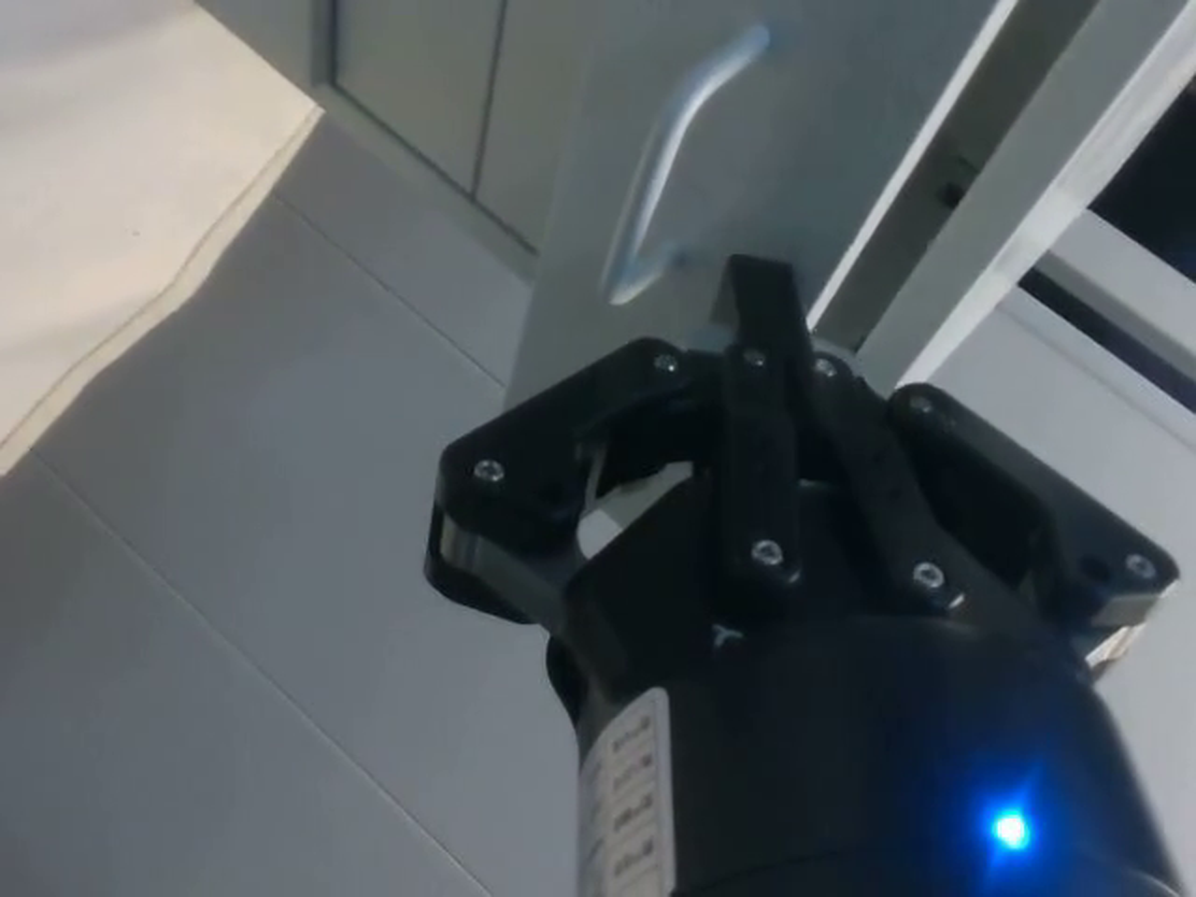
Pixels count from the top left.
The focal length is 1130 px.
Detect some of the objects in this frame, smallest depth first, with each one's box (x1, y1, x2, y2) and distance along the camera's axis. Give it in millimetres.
gray metal cabinet: [478, 0, 598, 247], 364 mm
gray metal cabinet: [335, 0, 501, 191], 411 mm
white cloth: [0, 0, 314, 471], 527 mm

